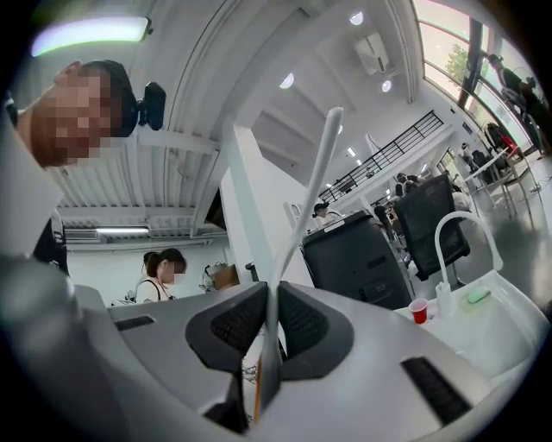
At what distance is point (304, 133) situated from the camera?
5.05 metres

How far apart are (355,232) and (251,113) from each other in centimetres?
144.7

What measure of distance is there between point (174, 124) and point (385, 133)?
6736mm

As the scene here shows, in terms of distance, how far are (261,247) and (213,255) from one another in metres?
3.75

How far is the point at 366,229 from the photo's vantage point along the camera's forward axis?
70.6 centimetres

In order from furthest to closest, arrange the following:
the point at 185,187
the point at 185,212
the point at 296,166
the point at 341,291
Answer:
the point at 296,166 → the point at 185,212 → the point at 185,187 → the point at 341,291

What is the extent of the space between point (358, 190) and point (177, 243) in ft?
22.07

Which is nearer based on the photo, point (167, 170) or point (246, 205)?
point (246, 205)

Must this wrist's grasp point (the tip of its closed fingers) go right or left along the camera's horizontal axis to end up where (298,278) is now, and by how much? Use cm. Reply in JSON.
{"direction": "right", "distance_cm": 13.9}

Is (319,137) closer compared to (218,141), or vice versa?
(218,141)

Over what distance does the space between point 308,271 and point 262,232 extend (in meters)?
0.39

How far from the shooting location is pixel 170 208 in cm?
230.5

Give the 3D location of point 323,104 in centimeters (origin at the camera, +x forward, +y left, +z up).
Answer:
(388.0, -183.4, 441.6)

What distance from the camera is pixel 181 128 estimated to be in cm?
116.8

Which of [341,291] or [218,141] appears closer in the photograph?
[341,291]

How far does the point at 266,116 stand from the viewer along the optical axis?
3.99 m

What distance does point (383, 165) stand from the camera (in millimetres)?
4249

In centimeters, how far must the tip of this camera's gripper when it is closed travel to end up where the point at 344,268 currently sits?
78.8

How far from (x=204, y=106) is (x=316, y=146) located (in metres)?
5.93

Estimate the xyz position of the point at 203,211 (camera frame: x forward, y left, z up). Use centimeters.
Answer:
(251.1, 152.2, 14.6)

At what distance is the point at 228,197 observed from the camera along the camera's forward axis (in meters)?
1.91

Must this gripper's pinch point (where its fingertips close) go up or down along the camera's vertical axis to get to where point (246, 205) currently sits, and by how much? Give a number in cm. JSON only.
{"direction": "up", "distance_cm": 14.7}

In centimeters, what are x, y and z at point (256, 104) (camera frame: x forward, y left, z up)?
(105.4, 19.5, 114.3)

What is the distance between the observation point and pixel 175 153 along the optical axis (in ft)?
4.66

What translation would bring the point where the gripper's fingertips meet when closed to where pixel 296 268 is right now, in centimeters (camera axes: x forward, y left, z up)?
(62.8, -12.6, -24.1)

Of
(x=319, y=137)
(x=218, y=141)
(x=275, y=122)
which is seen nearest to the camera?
(x=218, y=141)

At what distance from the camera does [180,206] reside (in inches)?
95.95
